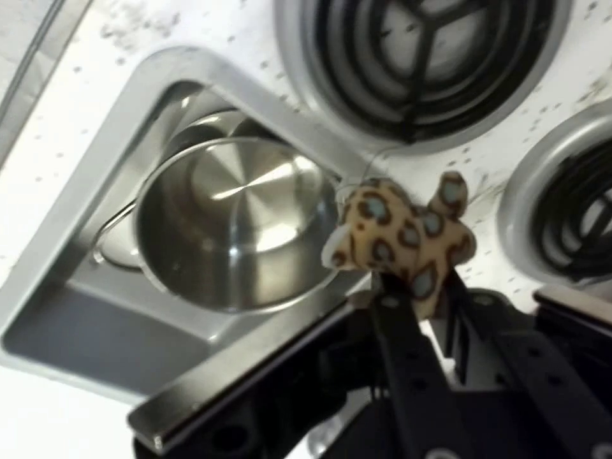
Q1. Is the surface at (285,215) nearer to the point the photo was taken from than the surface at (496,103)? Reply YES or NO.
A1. NO

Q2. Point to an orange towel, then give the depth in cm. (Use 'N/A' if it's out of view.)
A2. N/A

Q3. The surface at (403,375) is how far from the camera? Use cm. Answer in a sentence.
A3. In this image, the depth of the surface at (403,375) is roughly 8.9 cm.

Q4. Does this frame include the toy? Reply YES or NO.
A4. YES

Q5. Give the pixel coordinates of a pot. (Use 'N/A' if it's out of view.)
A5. (235,224)

